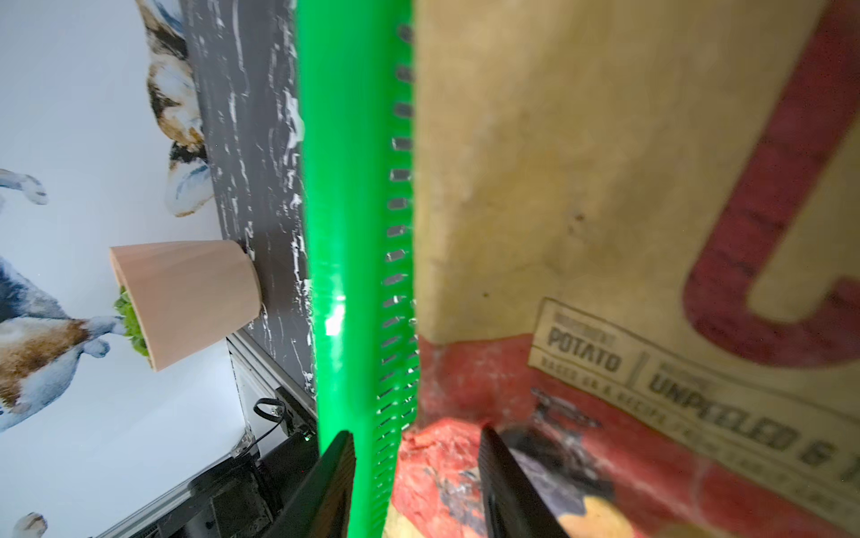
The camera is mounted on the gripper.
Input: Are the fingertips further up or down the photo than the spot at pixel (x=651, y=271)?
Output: Down.
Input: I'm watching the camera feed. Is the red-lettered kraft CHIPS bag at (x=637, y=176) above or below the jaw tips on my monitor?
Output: Above.
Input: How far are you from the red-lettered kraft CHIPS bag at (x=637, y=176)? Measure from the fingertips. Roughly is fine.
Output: 9 centimeters.
